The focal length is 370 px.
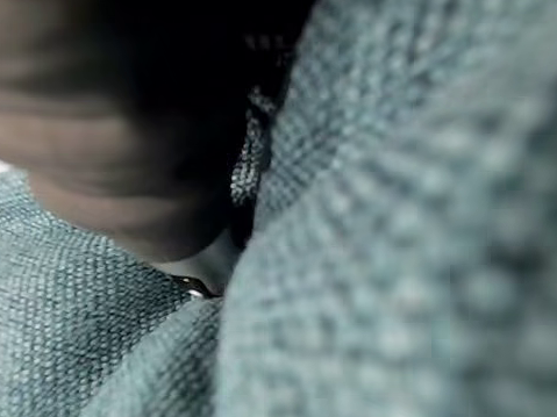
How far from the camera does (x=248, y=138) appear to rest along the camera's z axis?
0.270ft

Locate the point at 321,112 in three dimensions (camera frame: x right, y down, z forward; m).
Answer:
(0.007, -0.016, 0.066)

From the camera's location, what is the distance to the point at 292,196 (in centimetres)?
6.9

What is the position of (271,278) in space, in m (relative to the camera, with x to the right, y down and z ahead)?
(-0.001, 0.013, 0.065)

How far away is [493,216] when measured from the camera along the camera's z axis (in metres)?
0.045

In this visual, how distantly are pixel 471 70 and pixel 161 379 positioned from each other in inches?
3.00

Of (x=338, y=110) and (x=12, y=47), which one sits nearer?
(x=12, y=47)

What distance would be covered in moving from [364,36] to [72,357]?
8.6 centimetres

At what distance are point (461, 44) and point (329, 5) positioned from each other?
0.83 inches

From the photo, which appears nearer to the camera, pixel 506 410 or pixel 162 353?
pixel 506 410

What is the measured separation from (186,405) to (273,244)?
38 millimetres

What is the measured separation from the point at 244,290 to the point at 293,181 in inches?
0.90

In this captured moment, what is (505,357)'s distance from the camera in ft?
0.136

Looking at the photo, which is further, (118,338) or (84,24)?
(118,338)

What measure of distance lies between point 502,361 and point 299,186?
4.0 centimetres

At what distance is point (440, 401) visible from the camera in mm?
43

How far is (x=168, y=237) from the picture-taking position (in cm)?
6.9

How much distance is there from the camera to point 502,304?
4.3cm

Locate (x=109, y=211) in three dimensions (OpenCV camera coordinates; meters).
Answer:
(-0.030, 0.001, 0.063)

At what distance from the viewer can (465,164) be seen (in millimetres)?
48

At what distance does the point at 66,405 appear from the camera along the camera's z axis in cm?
7.5
